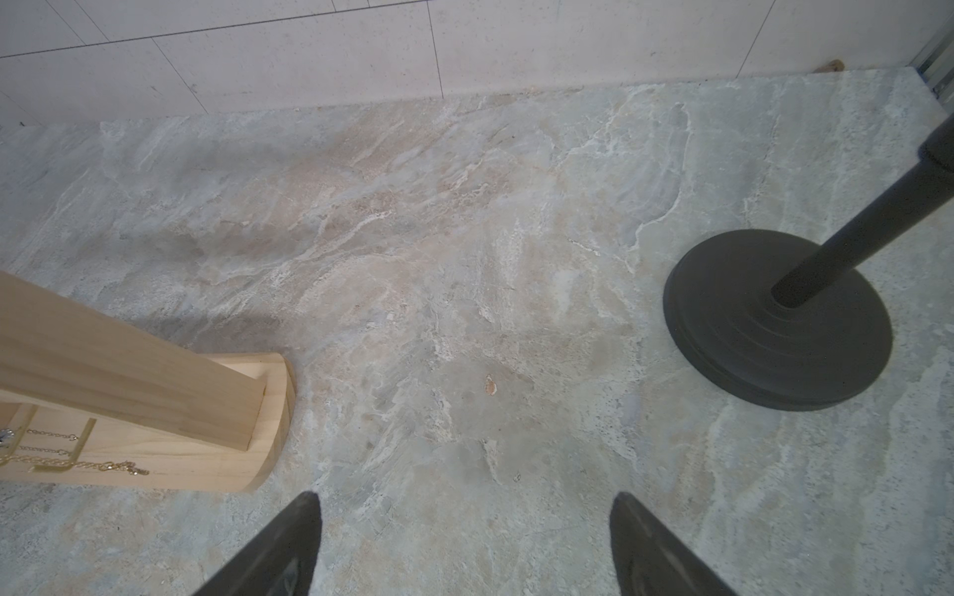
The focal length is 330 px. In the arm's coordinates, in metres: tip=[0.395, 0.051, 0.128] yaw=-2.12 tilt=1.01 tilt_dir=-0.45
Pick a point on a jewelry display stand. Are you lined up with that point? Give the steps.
Jewelry display stand: pixel (120, 410)
Spot straight below the gripper: (493, 519)
Gap right in the image ≈ -0.157 m
Gap up in the image ≈ 0.036 m
Image right, in the arm's axes = (cos(yaw), sin(yaw)) = (cos(-2.12), sin(-2.12)) = (-0.522, -0.853)
Image up, in the arm's axes = (-sin(yaw), cos(yaw)) = (0.853, -0.522)
Move = gap right × image right + gap up × image up = -0.157 × (-0.522, -0.853) + 0.036 × (0.853, -0.522) = (0.113, 0.115) m
Goal = tip + move = (0.395, 0.051) + (0.113, 0.115) = (0.508, 0.166) m
Distance to move = √(0.113² + 0.115²) = 0.161 m
Lined up (within 0.02 m)? 0.161 ≥ 0.02, so no
